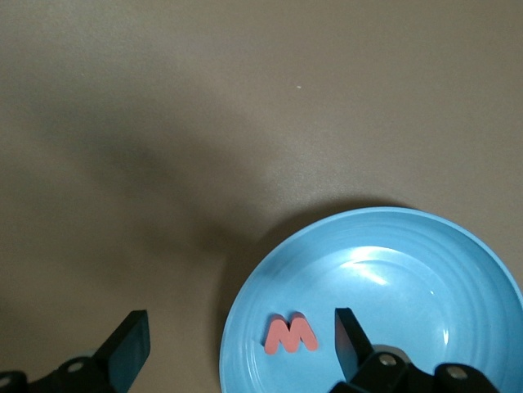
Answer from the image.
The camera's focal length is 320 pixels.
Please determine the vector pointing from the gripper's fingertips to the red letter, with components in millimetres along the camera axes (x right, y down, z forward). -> (22, 30, 44)
